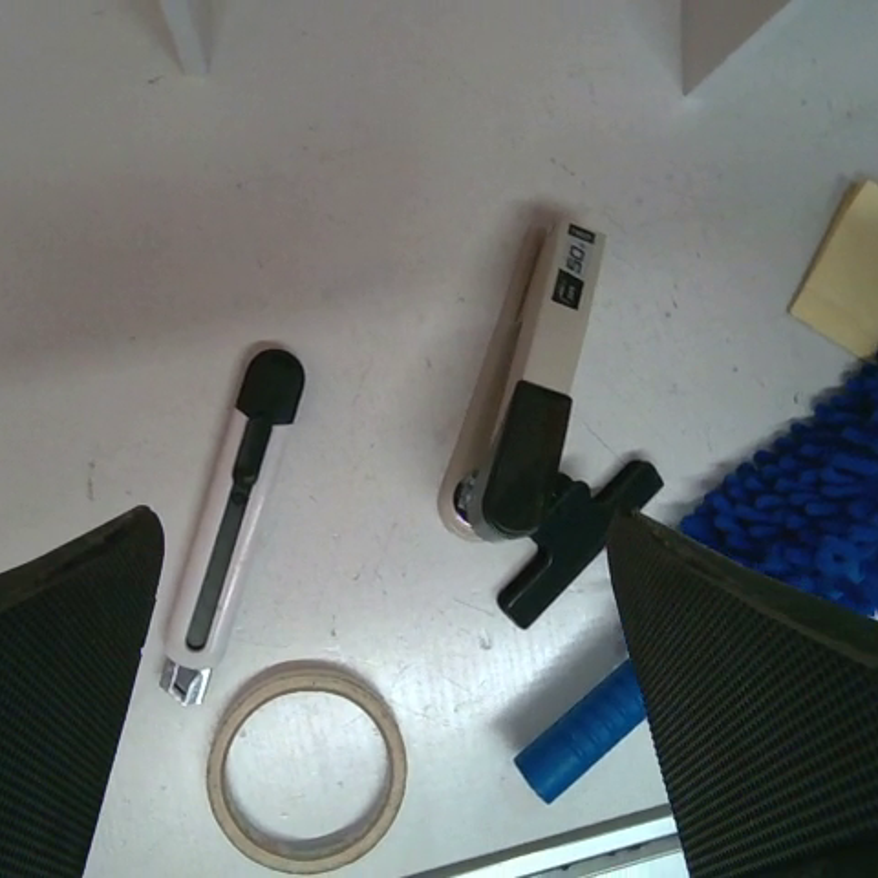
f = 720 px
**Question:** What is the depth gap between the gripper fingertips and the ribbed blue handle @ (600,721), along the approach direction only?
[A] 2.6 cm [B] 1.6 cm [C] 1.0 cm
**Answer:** [A]

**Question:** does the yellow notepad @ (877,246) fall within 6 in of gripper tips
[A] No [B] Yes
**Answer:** [A]

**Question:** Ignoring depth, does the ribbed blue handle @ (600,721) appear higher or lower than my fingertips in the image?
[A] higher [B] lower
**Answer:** [B]

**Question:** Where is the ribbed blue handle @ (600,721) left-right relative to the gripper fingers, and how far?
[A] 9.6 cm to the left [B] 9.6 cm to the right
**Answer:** [B]

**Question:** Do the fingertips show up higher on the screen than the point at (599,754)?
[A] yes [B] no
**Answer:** [A]

